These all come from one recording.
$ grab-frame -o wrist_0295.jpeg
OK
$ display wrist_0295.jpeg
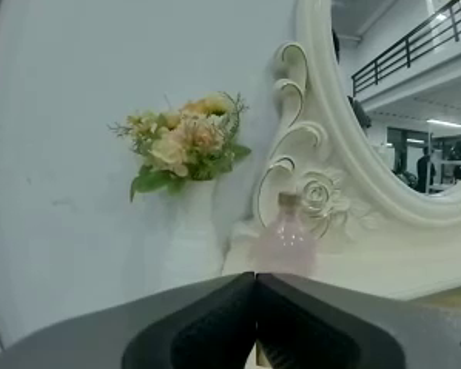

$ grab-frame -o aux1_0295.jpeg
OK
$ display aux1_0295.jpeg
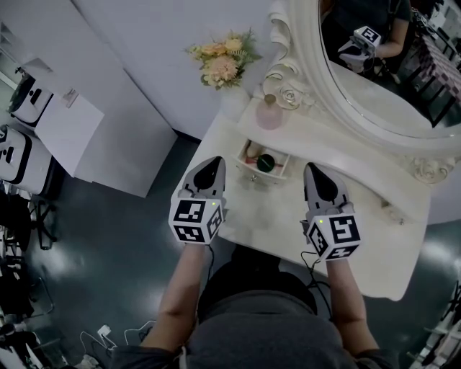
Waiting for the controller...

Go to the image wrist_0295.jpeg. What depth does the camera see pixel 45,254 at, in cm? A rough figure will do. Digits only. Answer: 43
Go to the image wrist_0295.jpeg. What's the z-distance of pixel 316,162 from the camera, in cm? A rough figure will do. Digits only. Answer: 33
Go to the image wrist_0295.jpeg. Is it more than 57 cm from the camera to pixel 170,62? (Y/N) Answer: N
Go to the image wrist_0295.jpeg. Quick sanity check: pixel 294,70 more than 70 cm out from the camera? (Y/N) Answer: N
